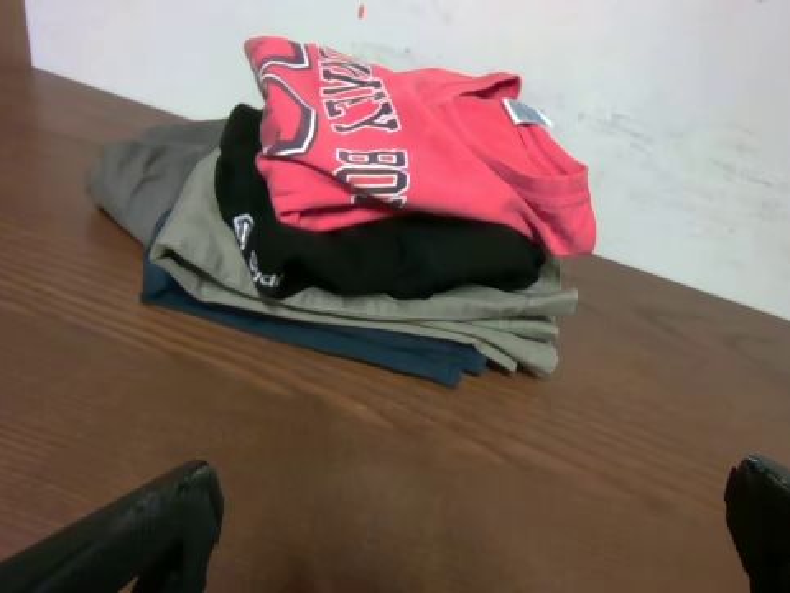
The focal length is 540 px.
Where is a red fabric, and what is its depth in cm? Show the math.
Pixel: (385, 140)
Endpoints: (262, 130), (578, 162)
Apparent size = √((578 − 262)² + (162 − 130)²) = 318 px
Physical size ≈ 21.5 cm
Distance = focal length × physical size / apparent size = 540 × 21.5 / 318 = 36.5 cm
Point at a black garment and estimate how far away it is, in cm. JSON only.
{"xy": [412, 256], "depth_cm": 34.0}
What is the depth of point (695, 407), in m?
0.428
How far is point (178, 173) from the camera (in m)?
0.390
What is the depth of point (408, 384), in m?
0.353
